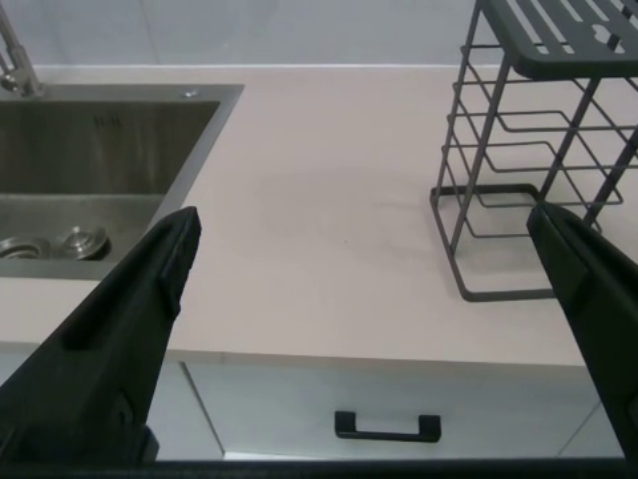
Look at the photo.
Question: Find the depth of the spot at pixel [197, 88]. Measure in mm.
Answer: 700 millimeters

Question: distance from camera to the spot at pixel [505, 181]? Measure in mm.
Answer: 490 millimeters

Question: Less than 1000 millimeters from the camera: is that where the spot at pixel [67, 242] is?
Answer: yes

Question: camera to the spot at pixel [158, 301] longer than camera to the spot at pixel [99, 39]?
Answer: no

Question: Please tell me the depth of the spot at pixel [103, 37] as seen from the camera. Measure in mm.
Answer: 760 millimeters

